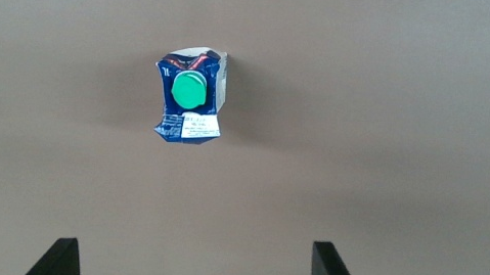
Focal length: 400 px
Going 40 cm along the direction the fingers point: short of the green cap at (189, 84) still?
No

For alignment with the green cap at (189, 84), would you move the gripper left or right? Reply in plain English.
From what I can see, left.

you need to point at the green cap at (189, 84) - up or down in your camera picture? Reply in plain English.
Up from the camera's view.

